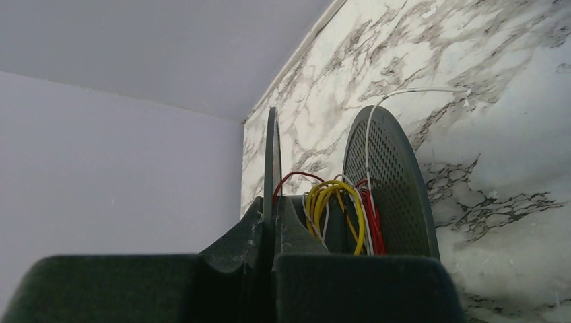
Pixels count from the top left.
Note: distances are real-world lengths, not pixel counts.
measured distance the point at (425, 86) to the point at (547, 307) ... 7.3 inches.
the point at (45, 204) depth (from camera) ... 21.0 inches.
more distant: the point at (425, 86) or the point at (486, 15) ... The point at (425, 86).
